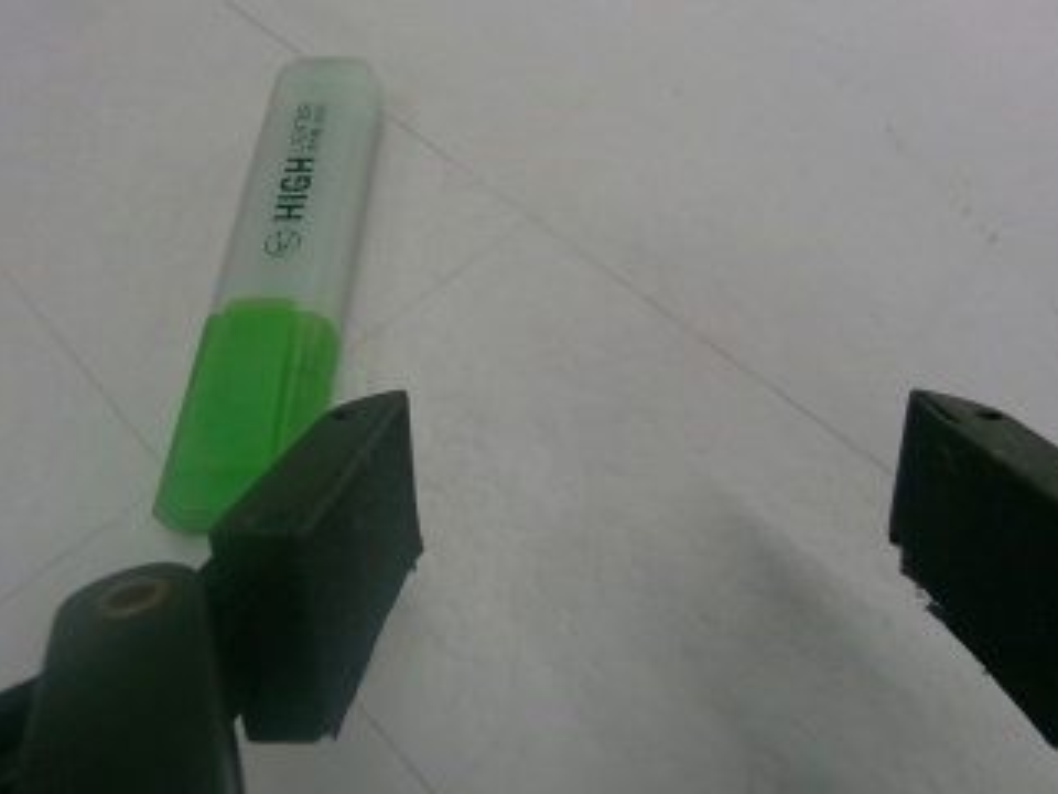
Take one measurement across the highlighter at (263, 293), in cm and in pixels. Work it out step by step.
Physical size ≈ 2.5 cm
Endpoints: (217, 281), (345, 316)
Size in the image = √((345 − 217)² + (316 − 281)²) = 133 px
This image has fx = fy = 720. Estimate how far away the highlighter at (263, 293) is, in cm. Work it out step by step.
Distance = focal length × physical size ÷ size in the image = 720 × 2.5 ÷ 133 = 13.5 cm
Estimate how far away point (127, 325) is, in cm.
15.0
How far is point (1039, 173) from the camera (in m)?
0.18
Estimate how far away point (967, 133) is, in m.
0.19
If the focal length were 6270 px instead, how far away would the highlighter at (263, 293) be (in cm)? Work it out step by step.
Distance = focal length × physical size ÷ size in the image = 6270 × 2.5 ÷ 133 = 117.9 cm
